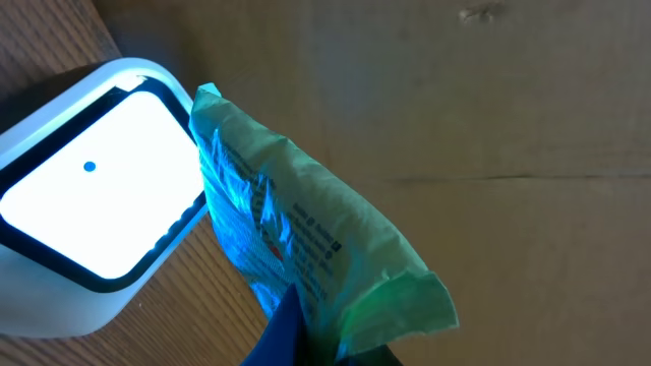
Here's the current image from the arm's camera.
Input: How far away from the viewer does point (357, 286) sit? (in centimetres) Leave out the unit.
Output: 7.2
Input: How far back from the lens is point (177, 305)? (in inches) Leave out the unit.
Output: 10.1
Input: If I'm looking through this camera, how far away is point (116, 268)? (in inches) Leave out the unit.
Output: 5.8
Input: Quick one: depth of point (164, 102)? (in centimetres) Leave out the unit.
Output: 15.3
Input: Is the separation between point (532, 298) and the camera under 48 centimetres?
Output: yep
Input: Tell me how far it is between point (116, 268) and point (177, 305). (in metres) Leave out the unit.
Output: 0.124
